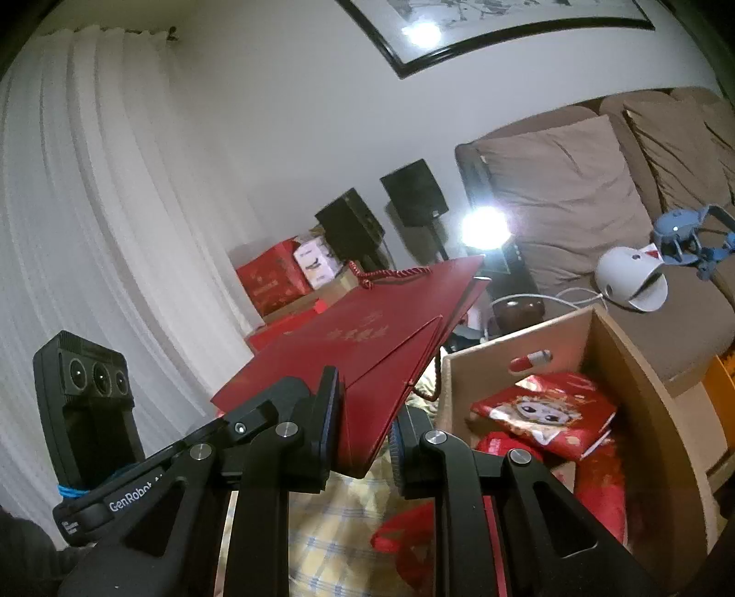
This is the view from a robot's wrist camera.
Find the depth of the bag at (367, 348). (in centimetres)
About 15.0 centimetres.
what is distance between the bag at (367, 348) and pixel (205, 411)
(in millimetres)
It's about 867 millimetres.
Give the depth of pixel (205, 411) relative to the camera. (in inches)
30.5 inches.
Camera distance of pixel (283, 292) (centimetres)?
I'd say 100.9 centimetres.
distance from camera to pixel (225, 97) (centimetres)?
Somewhere near 109.0 centimetres.
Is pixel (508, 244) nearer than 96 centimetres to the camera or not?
Yes.
